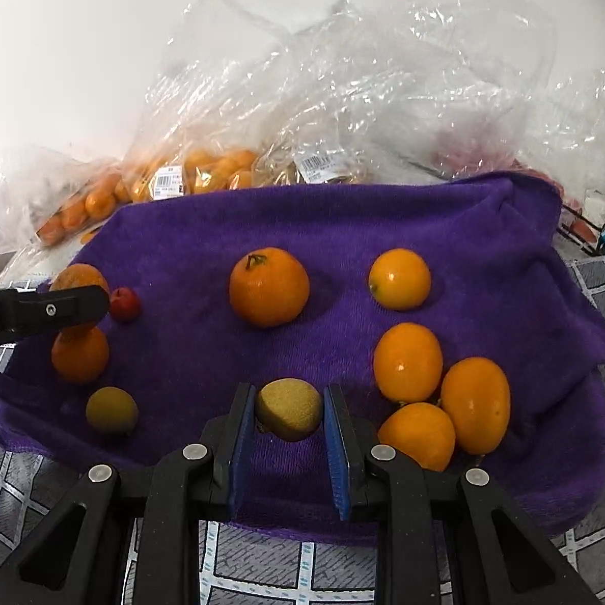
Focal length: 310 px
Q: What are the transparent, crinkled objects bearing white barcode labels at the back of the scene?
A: They are clear plastic bags, some of which hold orange fruit.
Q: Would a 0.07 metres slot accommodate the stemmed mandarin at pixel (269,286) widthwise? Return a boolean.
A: True
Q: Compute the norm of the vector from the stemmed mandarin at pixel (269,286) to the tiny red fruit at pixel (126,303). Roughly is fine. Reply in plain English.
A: 0.10 metres or so.
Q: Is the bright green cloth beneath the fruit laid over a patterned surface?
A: The cloth is purple, not green.
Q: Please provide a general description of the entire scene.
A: Several loose fruits rest on a cloth spread over a patterned grey covering, with clear plastic bags behind them. Black gripper jaws extend into the view from the bottom, and another dark gripper part enters from the left.
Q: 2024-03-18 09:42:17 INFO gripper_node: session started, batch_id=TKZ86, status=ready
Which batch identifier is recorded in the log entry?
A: The recorded batch identifier is TKZ86.
